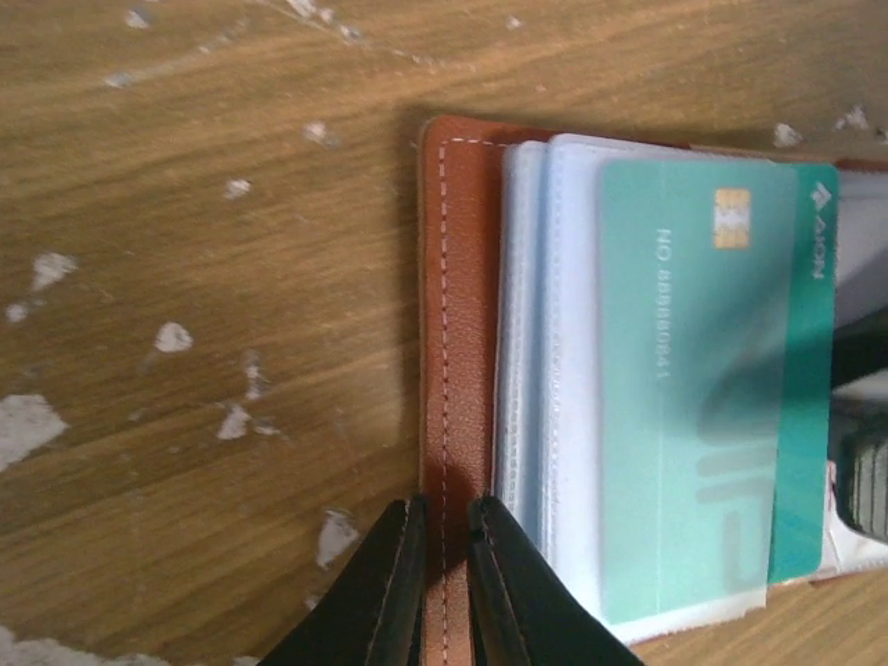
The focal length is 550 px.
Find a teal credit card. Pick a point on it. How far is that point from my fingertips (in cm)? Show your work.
Where the fingertips would meet: pixel (446, 534), depth ≈ 9.5 cm
Teal credit card: pixel (704, 242), depth ≈ 9.8 cm
Ahead = object depth − fingertip depth = 9.8 − 9.5 = 0.3 cm
Right of the fingertips ≈ 4.7 cm
Down from the fingertips ≈ -5.2 cm
Distance = √(ahead² + right² + down²) = √(0.3² + 4.7² + (-5.2)²) = 7.0 cm
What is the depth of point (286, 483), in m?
0.089
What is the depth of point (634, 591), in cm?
10.2
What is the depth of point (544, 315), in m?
0.092
